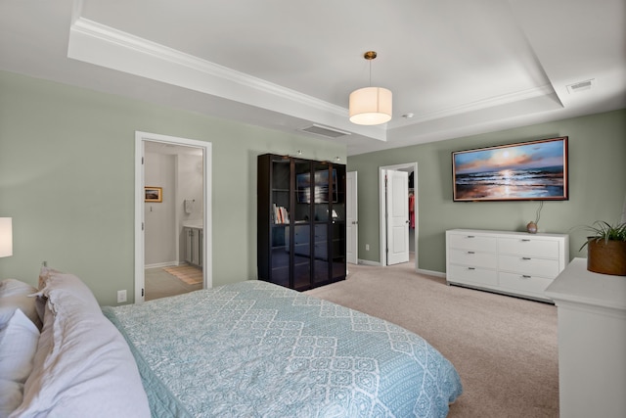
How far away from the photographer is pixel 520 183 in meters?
4.30

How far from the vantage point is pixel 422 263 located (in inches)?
217

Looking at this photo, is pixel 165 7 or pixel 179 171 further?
pixel 179 171

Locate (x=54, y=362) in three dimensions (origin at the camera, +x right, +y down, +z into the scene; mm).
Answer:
(-704, 418, 827)

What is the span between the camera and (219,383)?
1185 millimetres

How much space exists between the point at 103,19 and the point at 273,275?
3101 mm

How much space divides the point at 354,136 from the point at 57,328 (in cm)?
447

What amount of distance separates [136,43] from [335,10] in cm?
173

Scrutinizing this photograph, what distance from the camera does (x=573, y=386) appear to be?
47.1 inches

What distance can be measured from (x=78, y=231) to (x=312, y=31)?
2792mm

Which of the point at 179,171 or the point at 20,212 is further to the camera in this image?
the point at 179,171

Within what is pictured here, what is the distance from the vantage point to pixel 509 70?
10.7 ft

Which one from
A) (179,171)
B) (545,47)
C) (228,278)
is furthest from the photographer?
(179,171)

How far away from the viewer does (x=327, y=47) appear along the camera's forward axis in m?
2.75

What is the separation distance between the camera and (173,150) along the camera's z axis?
6047 mm

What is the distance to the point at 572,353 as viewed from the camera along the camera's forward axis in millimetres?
1197

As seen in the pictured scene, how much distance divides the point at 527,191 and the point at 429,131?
1.61m

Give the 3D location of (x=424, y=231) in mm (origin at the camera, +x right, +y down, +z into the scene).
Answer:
(2004, 406, 5488)

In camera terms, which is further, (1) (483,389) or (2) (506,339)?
(2) (506,339)

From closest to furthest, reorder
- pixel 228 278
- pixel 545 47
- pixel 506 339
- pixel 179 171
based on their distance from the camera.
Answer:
pixel 545 47, pixel 506 339, pixel 228 278, pixel 179 171

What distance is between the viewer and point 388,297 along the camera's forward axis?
4102 mm

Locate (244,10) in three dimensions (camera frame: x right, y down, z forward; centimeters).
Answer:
(-51, -147, 225)

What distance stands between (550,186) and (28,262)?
5.85 meters
